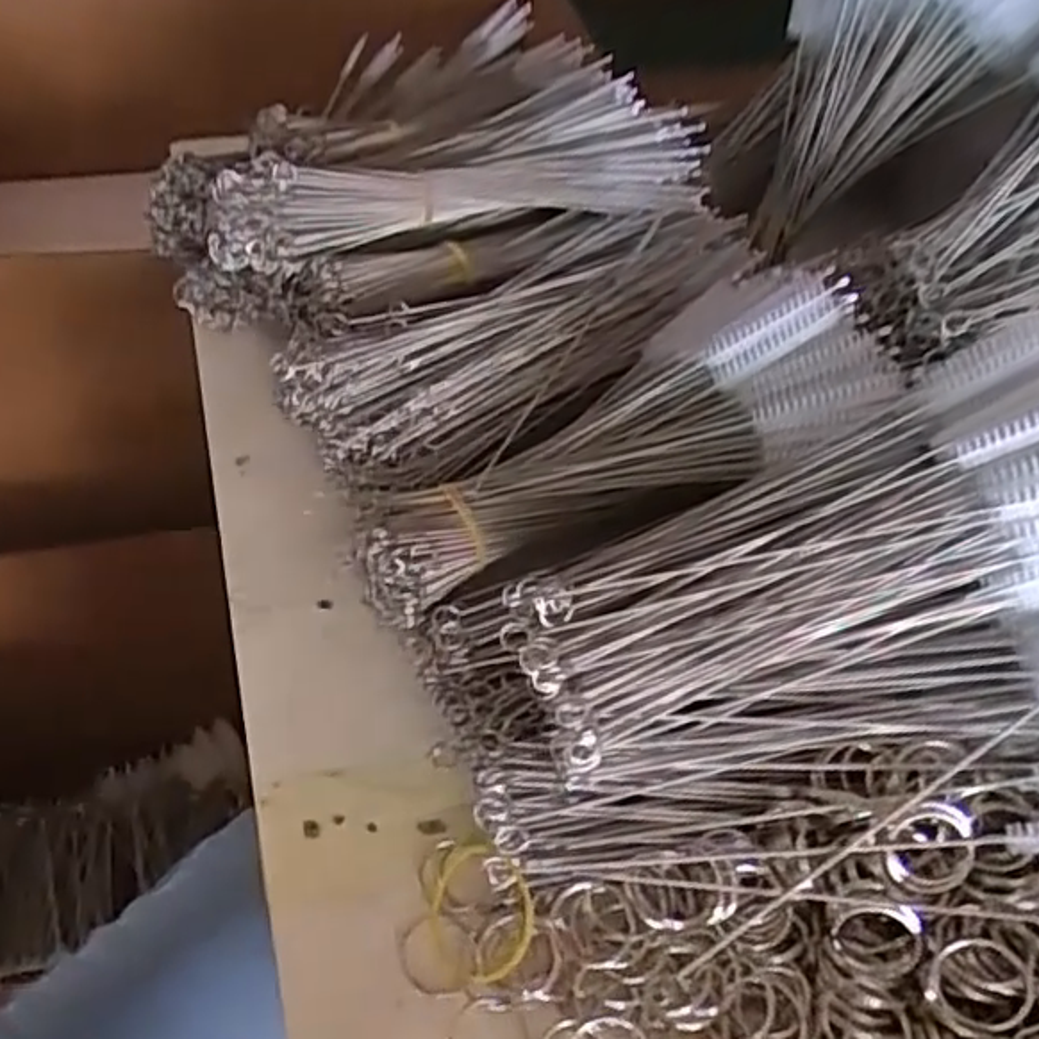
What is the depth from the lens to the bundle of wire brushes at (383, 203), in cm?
46.9
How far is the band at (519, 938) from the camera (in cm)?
32.9
